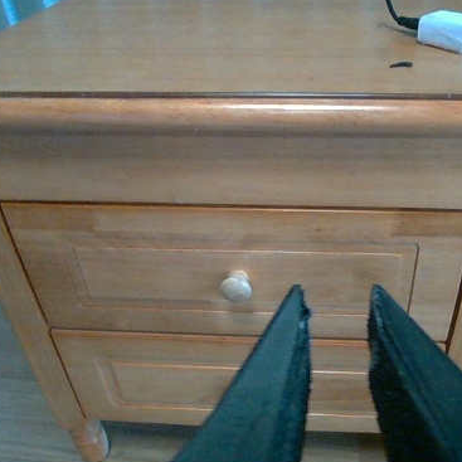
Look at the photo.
The camera is separated from the round knob at column 237, row 288 by 0.40 m.
The distance of the drawer at column 108, row 267 from the round knob at column 237, row 288 is about 0.12 m.
Physically, the drawer at column 108, row 267 is about 0.37 m in length.
